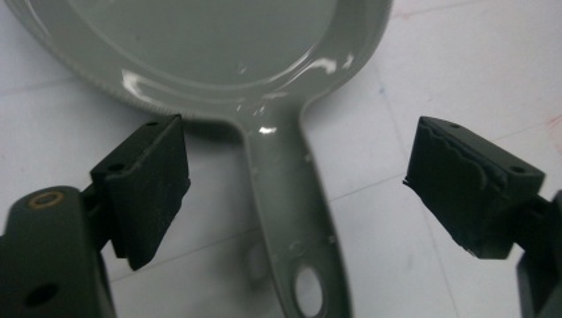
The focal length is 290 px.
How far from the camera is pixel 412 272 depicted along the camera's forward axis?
159 millimetres

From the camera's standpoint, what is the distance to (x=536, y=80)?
0.640ft

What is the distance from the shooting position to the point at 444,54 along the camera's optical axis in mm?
181

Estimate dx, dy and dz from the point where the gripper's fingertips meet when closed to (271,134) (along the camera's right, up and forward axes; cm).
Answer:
(-0.9, 0.7, 2.5)

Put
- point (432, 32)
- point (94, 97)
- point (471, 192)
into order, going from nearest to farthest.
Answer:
point (471, 192) < point (94, 97) < point (432, 32)

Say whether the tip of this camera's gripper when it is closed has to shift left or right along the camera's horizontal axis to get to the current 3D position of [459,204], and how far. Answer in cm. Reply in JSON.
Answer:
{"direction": "right", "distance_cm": 4.6}

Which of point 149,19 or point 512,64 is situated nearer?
point 149,19

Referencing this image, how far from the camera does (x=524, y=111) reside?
0.622ft

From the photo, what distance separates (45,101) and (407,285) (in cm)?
20.2

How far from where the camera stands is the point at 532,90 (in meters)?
0.193

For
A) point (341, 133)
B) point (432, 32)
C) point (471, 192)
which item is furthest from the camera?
point (432, 32)

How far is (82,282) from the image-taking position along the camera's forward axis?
0.150 ft

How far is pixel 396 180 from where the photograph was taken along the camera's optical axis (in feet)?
0.535

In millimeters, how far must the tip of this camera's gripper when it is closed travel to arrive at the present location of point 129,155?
56

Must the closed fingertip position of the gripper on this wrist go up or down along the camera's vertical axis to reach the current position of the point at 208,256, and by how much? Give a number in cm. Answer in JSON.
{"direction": "down", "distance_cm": 5.1}

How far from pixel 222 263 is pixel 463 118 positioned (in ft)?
0.543

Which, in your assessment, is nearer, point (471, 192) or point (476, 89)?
point (471, 192)

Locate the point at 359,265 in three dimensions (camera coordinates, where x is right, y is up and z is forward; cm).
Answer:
(4.2, -5.6, 15.2)

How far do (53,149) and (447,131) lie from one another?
15.7 cm

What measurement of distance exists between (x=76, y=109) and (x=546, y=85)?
286mm

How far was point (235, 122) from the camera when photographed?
0.422ft

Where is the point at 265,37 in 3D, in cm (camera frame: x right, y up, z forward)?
(-0.8, 6.5, 15.4)

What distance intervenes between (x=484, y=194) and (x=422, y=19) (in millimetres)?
150

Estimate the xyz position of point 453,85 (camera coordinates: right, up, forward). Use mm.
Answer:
(109, 46, 180)

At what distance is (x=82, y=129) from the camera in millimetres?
131

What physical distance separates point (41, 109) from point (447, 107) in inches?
8.49

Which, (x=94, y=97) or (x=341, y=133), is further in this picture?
(x=341, y=133)
